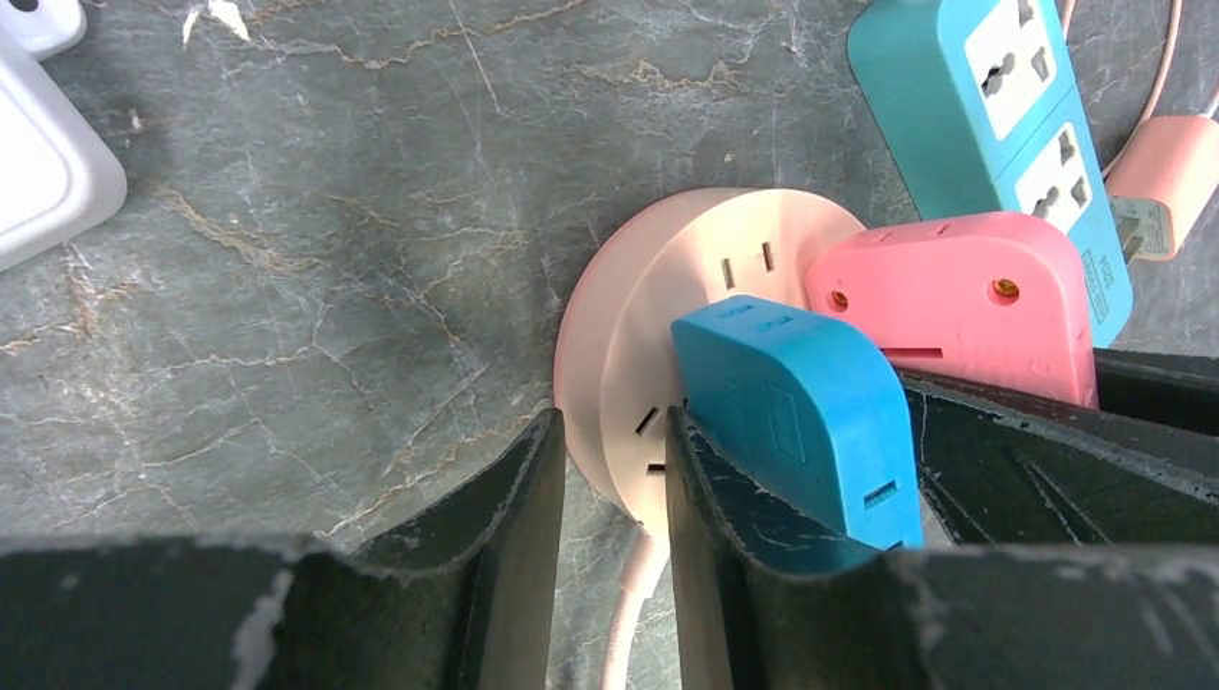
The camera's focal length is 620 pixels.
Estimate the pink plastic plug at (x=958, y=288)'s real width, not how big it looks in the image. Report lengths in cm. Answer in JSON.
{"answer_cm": 3.5}
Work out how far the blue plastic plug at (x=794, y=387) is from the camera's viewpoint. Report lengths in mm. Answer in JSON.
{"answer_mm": 99}
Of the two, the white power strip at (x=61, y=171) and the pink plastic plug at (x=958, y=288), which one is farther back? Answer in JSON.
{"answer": "pink plastic plug"}
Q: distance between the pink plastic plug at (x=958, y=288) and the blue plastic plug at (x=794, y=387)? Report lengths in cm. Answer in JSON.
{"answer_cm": 5.4}
